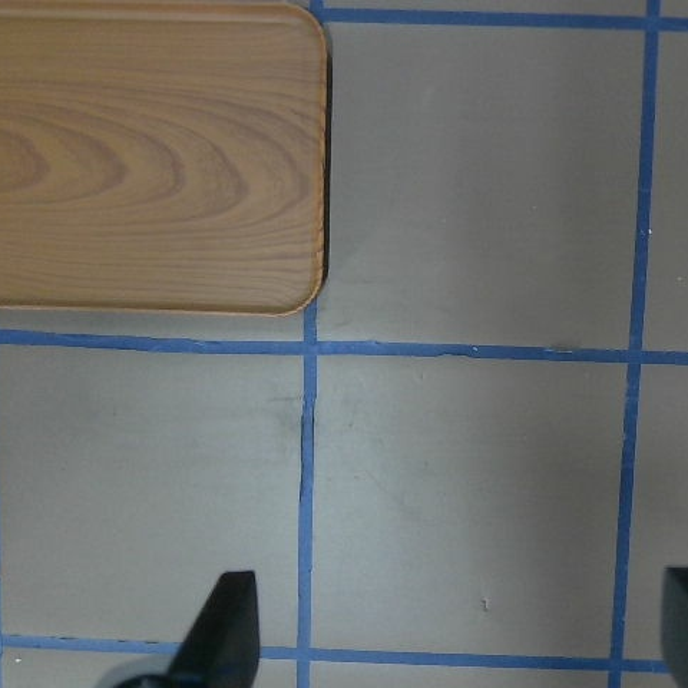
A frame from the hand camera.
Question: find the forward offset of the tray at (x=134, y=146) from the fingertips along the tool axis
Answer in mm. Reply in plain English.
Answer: Around 345mm forward.

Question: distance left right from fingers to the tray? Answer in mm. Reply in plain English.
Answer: My estimate is 211mm to the left.

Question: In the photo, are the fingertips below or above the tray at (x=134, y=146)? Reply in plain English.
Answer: The fingertips appear below the tray at (x=134, y=146) in the photo.

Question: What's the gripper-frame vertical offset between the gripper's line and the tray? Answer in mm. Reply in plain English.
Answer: Around 169mm up, I think.

